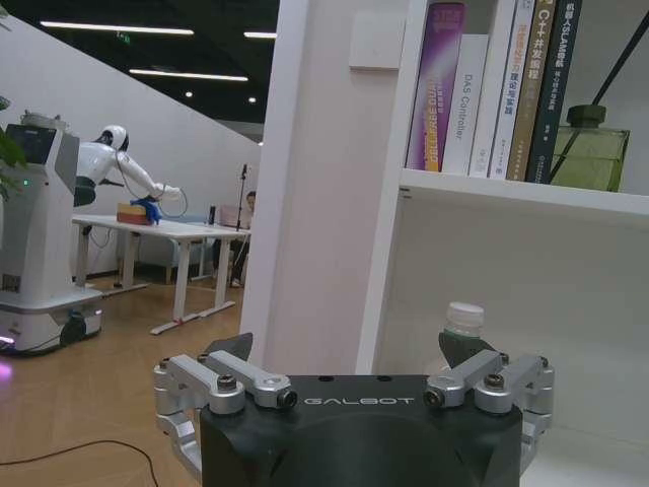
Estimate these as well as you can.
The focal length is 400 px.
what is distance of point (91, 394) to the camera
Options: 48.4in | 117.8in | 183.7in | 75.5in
75.5in
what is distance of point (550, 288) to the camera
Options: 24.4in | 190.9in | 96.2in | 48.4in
24.4in
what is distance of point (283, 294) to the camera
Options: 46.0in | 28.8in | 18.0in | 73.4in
28.8in
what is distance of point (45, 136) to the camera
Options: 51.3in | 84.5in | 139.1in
84.5in
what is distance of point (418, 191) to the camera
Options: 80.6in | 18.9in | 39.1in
18.9in
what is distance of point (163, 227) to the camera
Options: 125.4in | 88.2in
125.4in
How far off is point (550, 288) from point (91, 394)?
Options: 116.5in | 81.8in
81.8in
